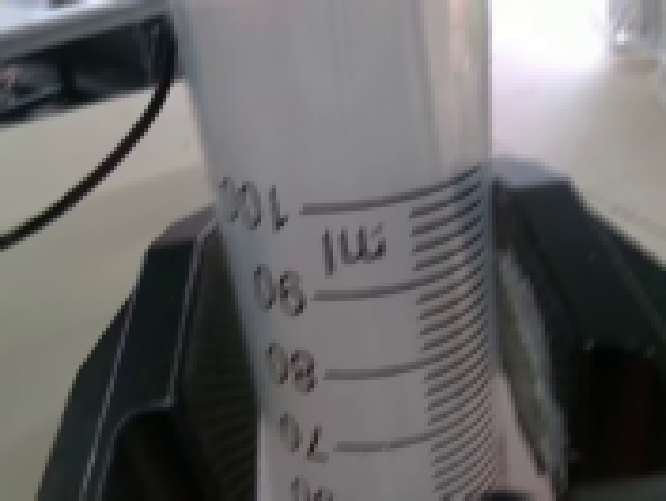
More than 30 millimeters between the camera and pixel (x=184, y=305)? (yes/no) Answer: Yes
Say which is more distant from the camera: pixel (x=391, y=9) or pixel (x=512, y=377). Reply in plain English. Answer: Pixel (x=512, y=377), by depth.
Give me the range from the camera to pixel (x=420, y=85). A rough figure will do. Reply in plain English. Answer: The camera is 69 millimeters from pixel (x=420, y=85).
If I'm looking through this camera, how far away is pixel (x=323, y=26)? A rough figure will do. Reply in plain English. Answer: 66 millimeters from the camera.
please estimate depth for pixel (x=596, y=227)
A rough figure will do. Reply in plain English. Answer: I'd estimate 73 millimeters.
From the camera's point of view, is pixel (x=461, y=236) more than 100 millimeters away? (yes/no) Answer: No
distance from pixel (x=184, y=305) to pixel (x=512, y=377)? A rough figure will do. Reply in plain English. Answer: Roughly 40 millimeters.
